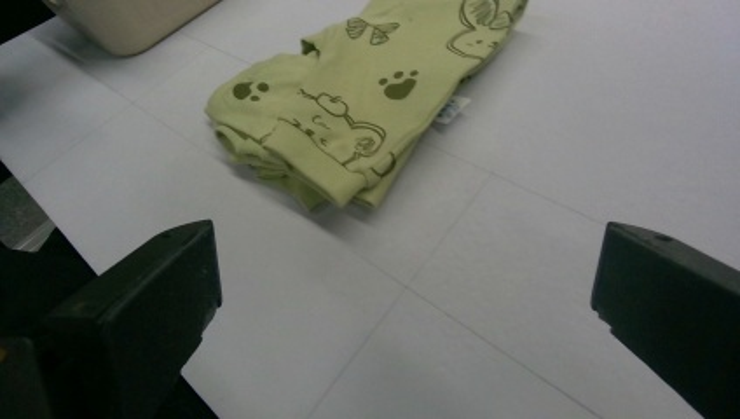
Of the surface at 348,294 and the surface at 93,112, the one in front from the camera's view is the surface at 348,294.
Of the surface at 264,257 and the surface at 196,135, nearest the camera position is the surface at 264,257.
Along the camera's viewing axis, the surface at 622,348 is eighteen centimetres out.
The surface at 683,213 lies at roughly twenty-one centimetres from the camera.
The surface at 222,21 appears at a camera distance of thirty-nine centimetres.
As the crow flies, the surface at 683,213 to the surface at 196,135 is thirty-three centimetres.
